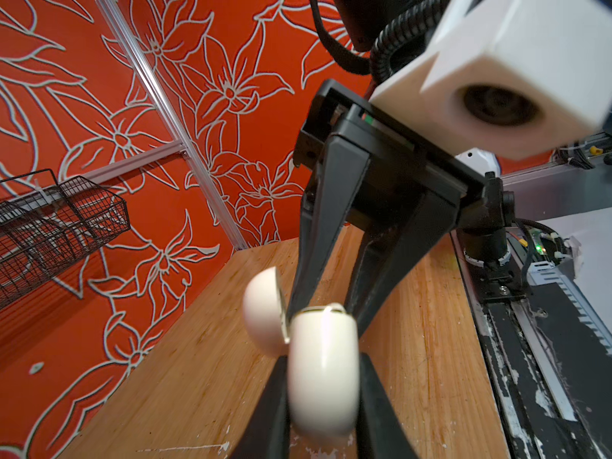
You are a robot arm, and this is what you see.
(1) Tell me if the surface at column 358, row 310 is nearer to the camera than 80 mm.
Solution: No.
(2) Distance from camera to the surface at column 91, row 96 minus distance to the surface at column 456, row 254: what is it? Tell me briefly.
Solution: 193 mm.
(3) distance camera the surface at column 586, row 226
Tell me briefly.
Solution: About 403 mm.
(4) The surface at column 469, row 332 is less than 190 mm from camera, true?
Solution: No.
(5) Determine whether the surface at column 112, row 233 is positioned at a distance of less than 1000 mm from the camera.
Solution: Yes.
